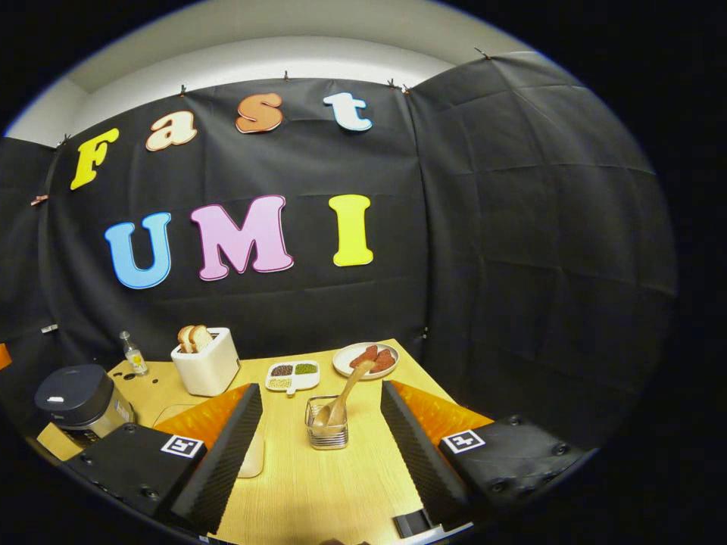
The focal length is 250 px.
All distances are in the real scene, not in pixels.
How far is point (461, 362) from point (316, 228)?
0.911 m

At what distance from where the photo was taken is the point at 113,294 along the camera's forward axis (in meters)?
0.567

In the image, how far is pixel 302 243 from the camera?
88.5 centimetres

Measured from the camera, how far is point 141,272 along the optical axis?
61.2 centimetres

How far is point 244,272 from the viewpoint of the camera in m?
0.798

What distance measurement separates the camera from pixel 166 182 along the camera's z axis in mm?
618

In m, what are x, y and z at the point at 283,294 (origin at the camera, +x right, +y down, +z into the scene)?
(-0.296, 0.095, 0.866)

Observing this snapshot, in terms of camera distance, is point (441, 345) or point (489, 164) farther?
point (441, 345)

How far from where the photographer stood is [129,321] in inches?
23.76

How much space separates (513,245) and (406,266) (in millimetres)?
499

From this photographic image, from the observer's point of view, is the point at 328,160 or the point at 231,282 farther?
the point at 328,160

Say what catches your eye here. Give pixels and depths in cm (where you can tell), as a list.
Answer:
- wooden spoon (344, 394): 39.0 cm
- small clear holder (326, 430)
- rice cooker (79, 397)
- wooden table (316, 485)
- white divided dish (291, 375): 62.4 cm
- small bottle (134, 353): 49.7 cm

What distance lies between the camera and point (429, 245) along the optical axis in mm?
1139

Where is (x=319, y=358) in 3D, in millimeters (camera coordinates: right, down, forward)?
(-136, 323, 746)

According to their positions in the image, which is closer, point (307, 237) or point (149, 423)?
point (149, 423)

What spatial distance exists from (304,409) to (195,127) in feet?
3.859

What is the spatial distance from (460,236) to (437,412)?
3.324 ft

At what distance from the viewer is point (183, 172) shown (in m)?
0.647
